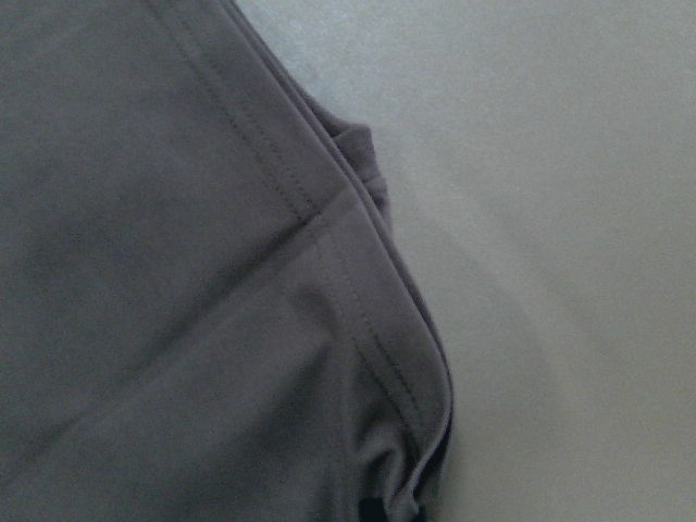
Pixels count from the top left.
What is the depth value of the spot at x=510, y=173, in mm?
168 millimetres.
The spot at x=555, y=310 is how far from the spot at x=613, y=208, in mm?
39 millimetres.
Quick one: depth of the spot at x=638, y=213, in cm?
16.5 centimetres.
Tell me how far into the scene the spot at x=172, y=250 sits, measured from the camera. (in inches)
6.6 inches.
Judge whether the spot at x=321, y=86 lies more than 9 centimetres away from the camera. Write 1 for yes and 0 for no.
1
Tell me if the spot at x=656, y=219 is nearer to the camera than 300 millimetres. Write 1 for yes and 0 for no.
1
